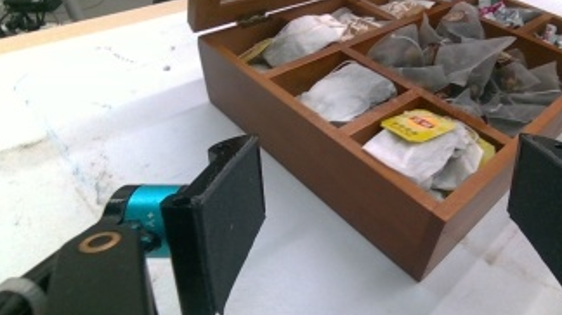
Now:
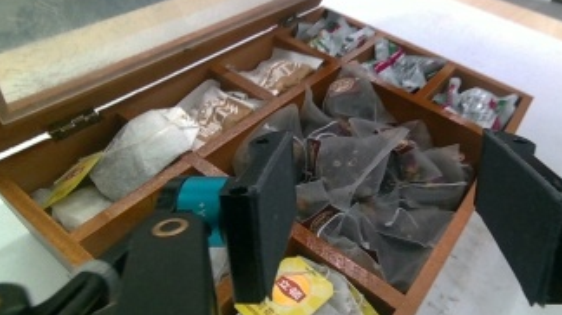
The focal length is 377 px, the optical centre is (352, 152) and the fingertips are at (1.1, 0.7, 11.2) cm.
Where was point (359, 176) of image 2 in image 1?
[472, 66]
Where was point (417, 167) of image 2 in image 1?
[516, 79]
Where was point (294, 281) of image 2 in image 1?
[424, 119]
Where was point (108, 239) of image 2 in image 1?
[284, 82]
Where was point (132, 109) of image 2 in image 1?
[292, 15]
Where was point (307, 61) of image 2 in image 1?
[421, 2]
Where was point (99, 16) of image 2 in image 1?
out of view
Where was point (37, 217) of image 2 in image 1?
[240, 64]
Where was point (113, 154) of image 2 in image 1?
[281, 39]
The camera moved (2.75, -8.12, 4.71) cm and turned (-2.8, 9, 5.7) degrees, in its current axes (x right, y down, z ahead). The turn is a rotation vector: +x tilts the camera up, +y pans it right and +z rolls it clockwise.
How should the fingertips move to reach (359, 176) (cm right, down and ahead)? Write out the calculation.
Match in image 1: (472, 66)
Lens distortion: small
Without the rotation = (472, 66) rotated by (2.8, -9, -5.7) degrees = (401, 41)
Disparity in y = 41 - 176 = -135 px
Pixels from centre = 41 - 152 = -111 px
Depth = (focal length * move down - pixels from centre * move ahead) / disparity = (377 * (-8.12) - (-111) * 4.71) / (-135) = (-3061.24 - (-522.81)) / (-135) = -2538.43 / (-135) = 18.8 cm
Right of the camera = (x - centre x) * depth / focal length = (359 - 352) * 18.8 / 377 = 0.3 cm
Down from the camera = (y - centre y) * depth / focal length = (176 - 152) * 18.8 / 377 = 1.2 cm
Offset = (right, down, depth) - fingertips = (0.3, 1.2, 18.8) - (1.1, 0.7, 11.2) = (-0.8, 0.5, 7.6) cm
Is that point where the fingertips would close? no
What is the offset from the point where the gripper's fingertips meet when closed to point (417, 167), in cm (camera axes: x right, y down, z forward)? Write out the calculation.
Match in image 1: (516, 79)
Lens distortion: small
Without the rotation = (516, 79) rotated by (2.8, -9, -5.7) degrees = (443, 51)
Disparity in y = 51 - 167 = -116 px
Pixels from centre = 51 - 152 = -101 px
Depth = (focal length * move down - pixels from centre * move ahead) / disparity = (377 * (-8.12) - (-101) * 4.71) / (-116) = (-3061.24 - (-475.71)) / (-116) = -2585.53 / (-116) = 22.3 cm
Right of the camera = (x - centre x) * depth / focal length = (417 - 352) * 22.3 / 377 = 3.8 cm
Down from the camera = (y - centre y) * depth / focal length = (167 - 152) * 22.3 / 377 = 0.9 cm
Offset = (right, down, depth) - fingertips = (3.8, 0.9, 22.3) - (1.1, 0.7, 11.2) = (2.7, 0.2, 11.1) cm
Is that point where the fingertips would close? no
